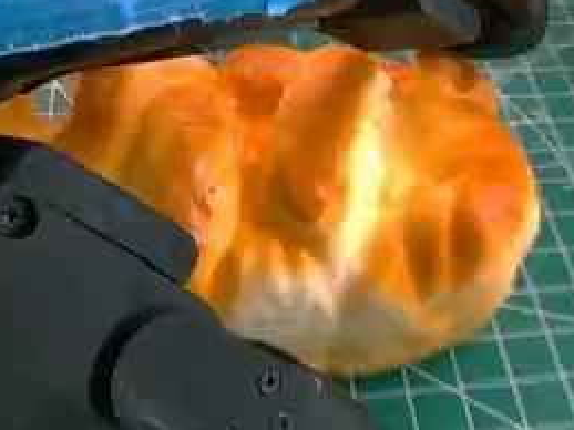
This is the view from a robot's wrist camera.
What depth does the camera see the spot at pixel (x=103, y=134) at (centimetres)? 13.3
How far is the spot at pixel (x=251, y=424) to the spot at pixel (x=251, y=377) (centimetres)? 0.5
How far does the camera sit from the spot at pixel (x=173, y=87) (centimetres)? 13.6
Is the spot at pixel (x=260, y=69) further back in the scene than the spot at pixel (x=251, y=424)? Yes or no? yes
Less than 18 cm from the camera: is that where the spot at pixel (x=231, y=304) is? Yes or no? yes
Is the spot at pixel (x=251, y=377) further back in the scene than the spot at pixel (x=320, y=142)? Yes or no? no
